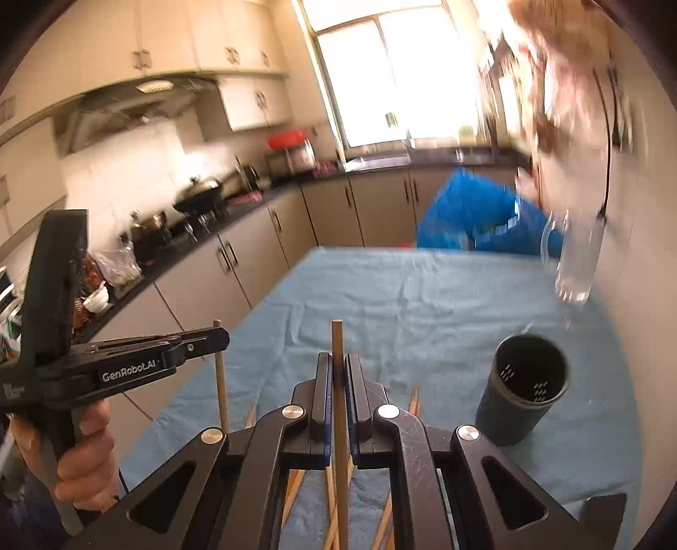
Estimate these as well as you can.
In camera coordinates, the surface at (467, 269) has a depth of 0.5 m.
Depth comparison of the surface at (204, 141) and the surface at (183, 432): the farther is the surface at (204, 141).
The straight-line distance between the surface at (294, 252) and the surface at (467, 269) is 1.3 m.
From the surface at (183, 432) to the surface at (532, 284) it is 0.6 m.
